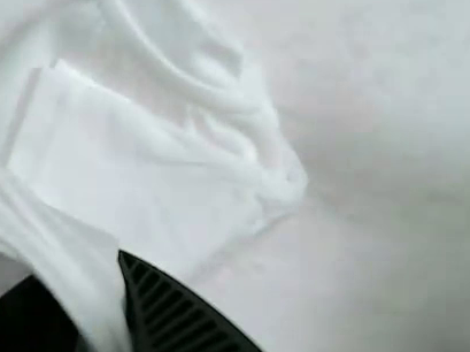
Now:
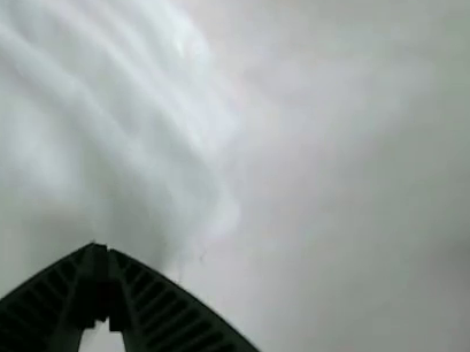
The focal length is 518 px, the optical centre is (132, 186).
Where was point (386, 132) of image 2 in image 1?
[420, 255]
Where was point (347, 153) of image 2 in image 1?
[390, 267]
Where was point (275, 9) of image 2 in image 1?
[344, 156]
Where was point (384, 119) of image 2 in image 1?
[418, 244]
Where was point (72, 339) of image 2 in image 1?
on the gripper
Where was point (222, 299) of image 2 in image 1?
out of view
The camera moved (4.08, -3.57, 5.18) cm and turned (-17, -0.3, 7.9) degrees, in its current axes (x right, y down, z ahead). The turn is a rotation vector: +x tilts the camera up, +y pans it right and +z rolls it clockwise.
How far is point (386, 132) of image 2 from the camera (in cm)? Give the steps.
Match in image 1: (420, 255)
Lens distortion: small
Corrected for the turn = (420, 255) rotated by (17, 0.3, -7.9) degrees = (424, 59)
Parallax in y = 59 - 132 = -73 px
Pixels from centre = 59 - 186 = -127 px
Depth = (focal length * move down - pixels from centre * move ahead) / parallax = (518 * (-3.57) - (-127) * 5.18) / (-73) = (-1849.26 - (-657.86)) / (-73) = -1191.4 / (-73) = 16.3 cm
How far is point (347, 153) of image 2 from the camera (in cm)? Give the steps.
Match in image 1: (390, 267)
Lens distortion: small
Corrected for the turn = (390, 267) rotated by (17, 0.3, -7.9) degrees = (394, 76)
Parallax in y = 76 - 153 = -77 px
Pixels from centre = 76 - 186 = -110 px
Depth = (focal length * move down - pixels from centre * move ahead) / parallax = (518 * (-3.57) - (-110) * 5.18) / (-77) = (-1849.26 - (-569.8)) / (-77) = -1279.46 / (-77) = 16.6 cm
